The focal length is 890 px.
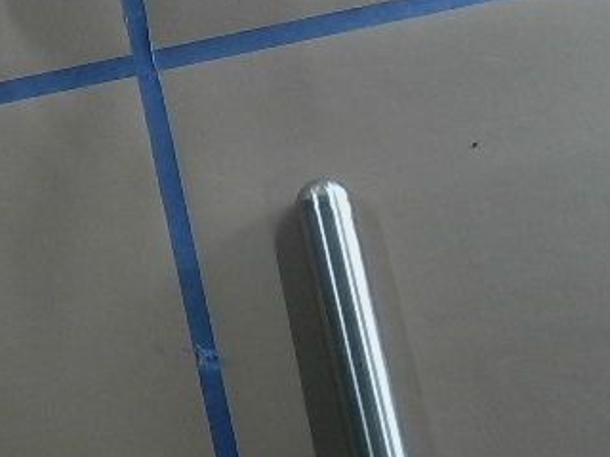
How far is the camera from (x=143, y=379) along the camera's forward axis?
386 mm

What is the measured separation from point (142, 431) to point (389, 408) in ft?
0.353

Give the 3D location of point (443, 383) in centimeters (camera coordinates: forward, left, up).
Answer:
(39.2, -6.0, -6.8)

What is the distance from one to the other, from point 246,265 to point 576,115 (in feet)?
0.528

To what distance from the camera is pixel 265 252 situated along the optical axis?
0.390 m

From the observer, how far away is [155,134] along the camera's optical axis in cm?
39.0

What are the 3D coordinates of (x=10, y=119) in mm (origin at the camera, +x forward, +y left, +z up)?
(387, 130, 49)

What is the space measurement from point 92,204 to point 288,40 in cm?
11.4

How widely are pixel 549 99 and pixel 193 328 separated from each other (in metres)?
0.188

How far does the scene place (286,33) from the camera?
1.293 ft

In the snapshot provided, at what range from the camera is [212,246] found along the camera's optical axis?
0.389 metres

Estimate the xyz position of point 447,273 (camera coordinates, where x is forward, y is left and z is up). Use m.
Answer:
(0.393, -0.062, -0.020)

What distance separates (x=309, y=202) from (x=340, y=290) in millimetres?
40

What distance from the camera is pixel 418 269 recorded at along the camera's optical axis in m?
0.393

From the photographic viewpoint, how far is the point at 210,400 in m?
0.387

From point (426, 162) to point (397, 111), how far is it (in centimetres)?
2.6

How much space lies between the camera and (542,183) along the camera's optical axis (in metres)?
0.397

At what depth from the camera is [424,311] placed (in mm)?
392
